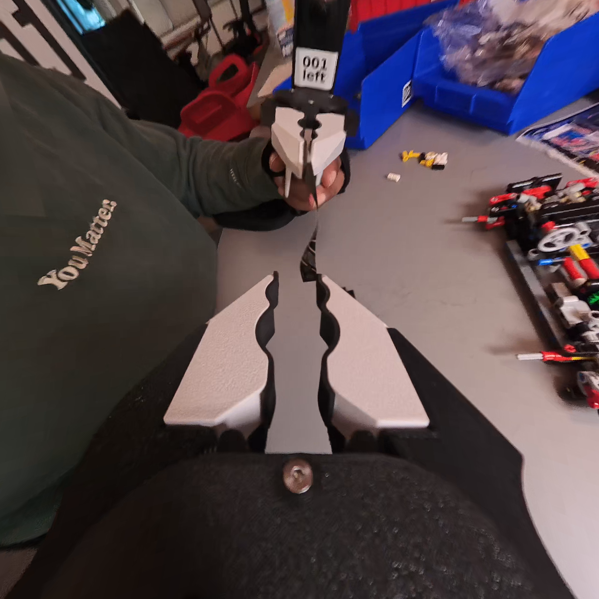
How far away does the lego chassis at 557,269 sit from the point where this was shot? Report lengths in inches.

9.1 inches

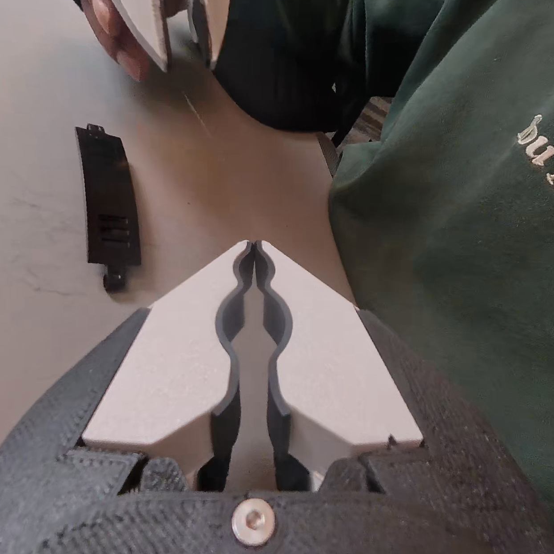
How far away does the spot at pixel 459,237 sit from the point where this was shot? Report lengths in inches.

9.6 inches

